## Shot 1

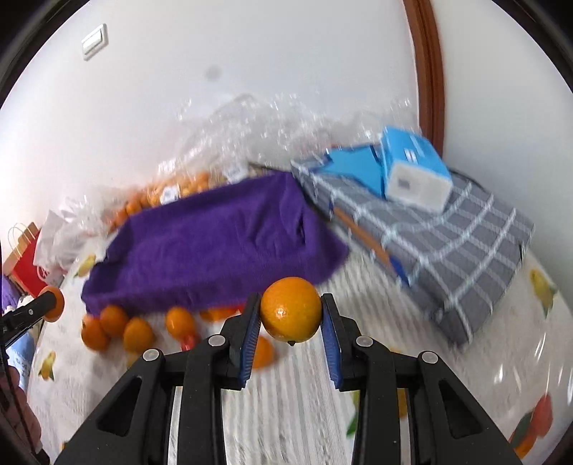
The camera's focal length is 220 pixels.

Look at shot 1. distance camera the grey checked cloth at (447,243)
0.198 m
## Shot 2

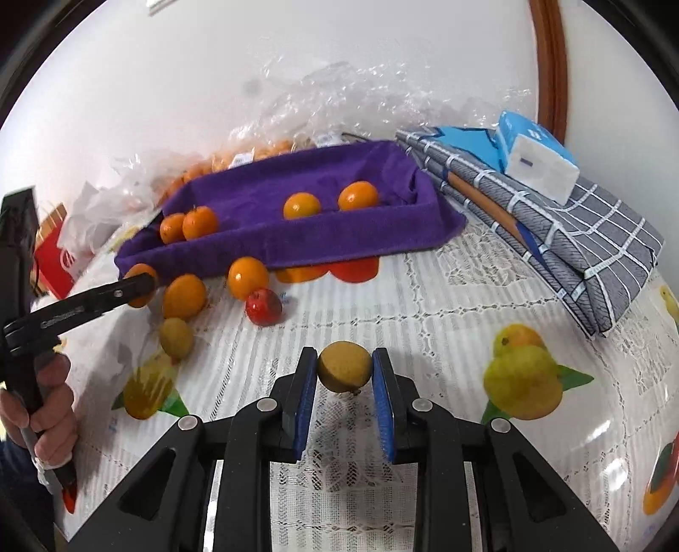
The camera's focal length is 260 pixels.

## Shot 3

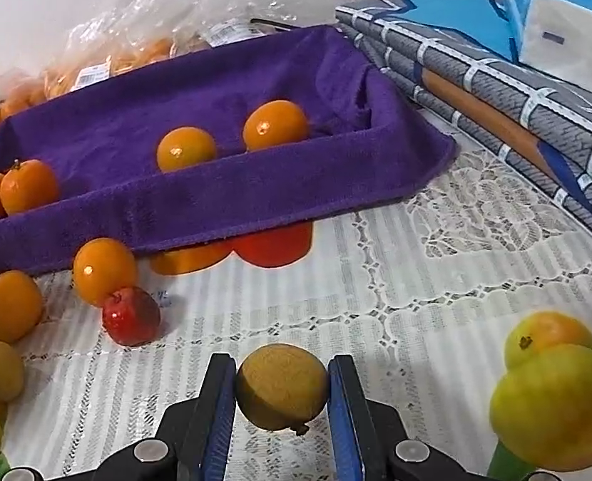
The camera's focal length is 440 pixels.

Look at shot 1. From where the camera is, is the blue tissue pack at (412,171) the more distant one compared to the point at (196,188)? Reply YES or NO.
NO
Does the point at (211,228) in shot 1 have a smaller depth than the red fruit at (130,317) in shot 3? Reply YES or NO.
NO
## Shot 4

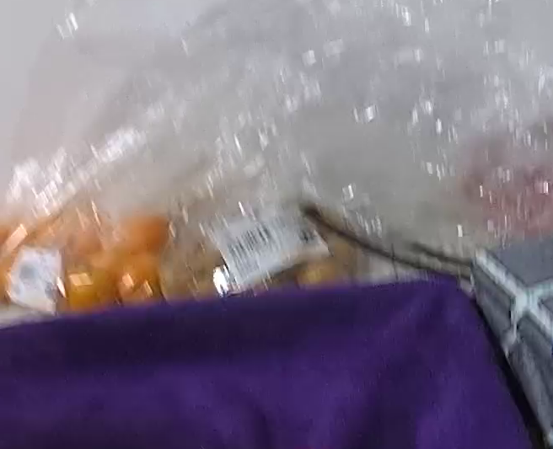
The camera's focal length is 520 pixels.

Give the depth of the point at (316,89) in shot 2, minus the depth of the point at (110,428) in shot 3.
0.236 m
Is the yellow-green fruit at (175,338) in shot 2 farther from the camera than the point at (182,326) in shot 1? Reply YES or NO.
NO
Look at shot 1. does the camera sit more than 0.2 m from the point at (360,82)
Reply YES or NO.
YES
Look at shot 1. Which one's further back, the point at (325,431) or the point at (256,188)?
the point at (256,188)
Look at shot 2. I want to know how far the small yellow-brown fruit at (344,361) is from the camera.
0.108 m
